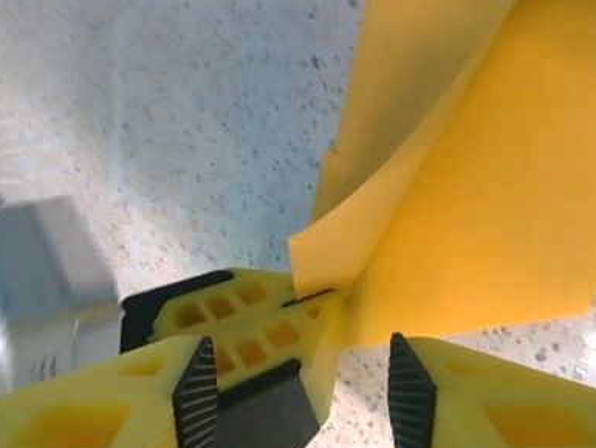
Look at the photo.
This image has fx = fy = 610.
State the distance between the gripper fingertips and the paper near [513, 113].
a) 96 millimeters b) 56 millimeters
a
